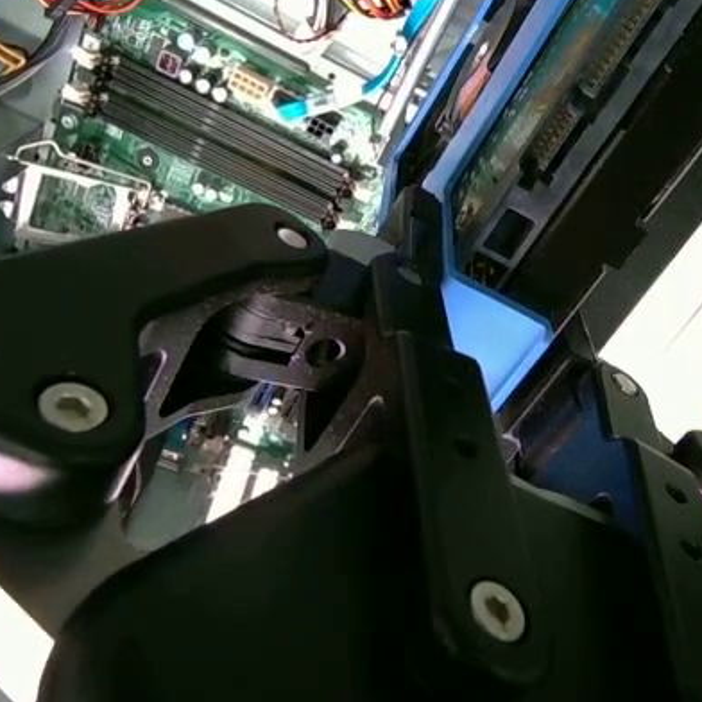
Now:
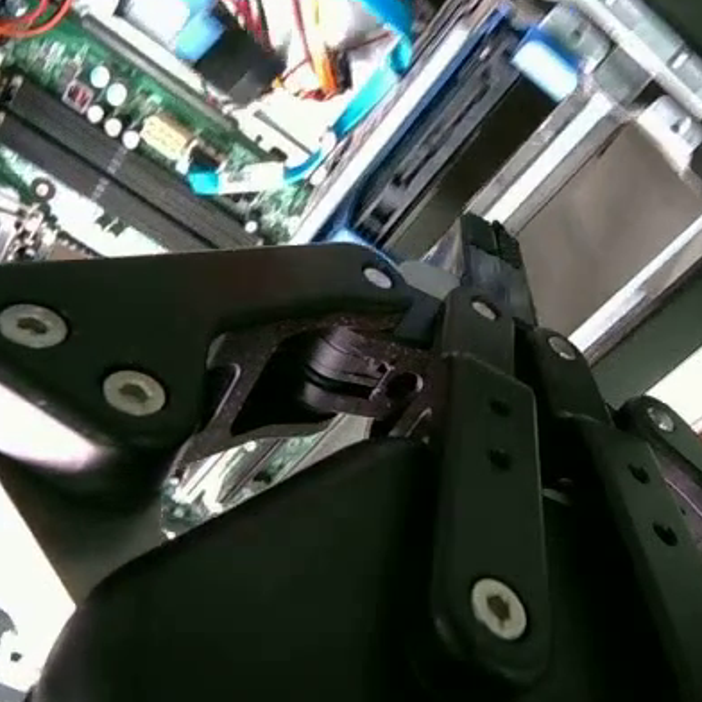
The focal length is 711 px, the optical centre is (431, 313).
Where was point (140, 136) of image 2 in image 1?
[227, 90]
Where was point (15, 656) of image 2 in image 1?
hidden
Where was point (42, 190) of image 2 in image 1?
[147, 161]
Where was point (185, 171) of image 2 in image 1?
[271, 113]
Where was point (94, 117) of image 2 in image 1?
[185, 80]
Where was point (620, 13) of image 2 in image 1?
out of view
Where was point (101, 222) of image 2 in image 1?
[201, 181]
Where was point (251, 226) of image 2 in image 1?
[336, 159]
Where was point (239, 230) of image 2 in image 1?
[325, 165]
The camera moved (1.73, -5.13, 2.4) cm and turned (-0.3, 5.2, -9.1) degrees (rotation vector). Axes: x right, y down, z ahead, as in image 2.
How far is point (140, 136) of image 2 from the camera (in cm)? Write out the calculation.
In image 1: (227, 90)
Lens distortion: small
Corrected for the turn = (227, 90) rotated by (0.3, -5.2, 9.1) degrees = (195, 44)
Shift in y = 44 - 136 = -92 px
Pixels from centre = 44 - 313 = -269 px
Depth = (focal length * move down - pixels from centre * move ahead) / shift = (711 * (-5.13) - (-269) * 2.4) / (-92) = (-3647.43 - (-645.6)) / (-92) = -3001.83 / (-92) = 32.6 cm
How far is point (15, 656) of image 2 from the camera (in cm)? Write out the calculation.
In image 1: hidden, so can't triangulate
Depth ~ 35.9 cm
